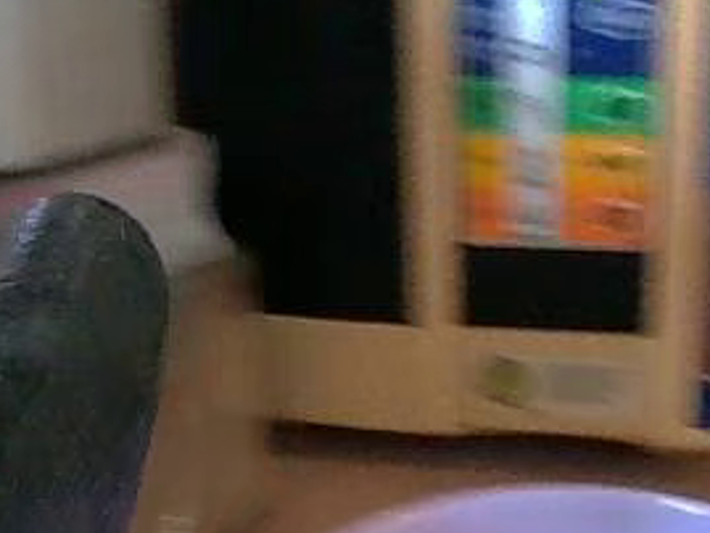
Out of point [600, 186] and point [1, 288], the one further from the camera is point [600, 186].
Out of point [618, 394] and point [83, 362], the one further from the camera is point [618, 394].
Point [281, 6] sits 15.0 in from the camera.
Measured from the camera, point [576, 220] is 14.5 in away.
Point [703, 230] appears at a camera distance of 14.1 in.
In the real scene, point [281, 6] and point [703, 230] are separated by 6.6 in, point to point.
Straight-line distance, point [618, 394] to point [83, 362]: 12.7 in.
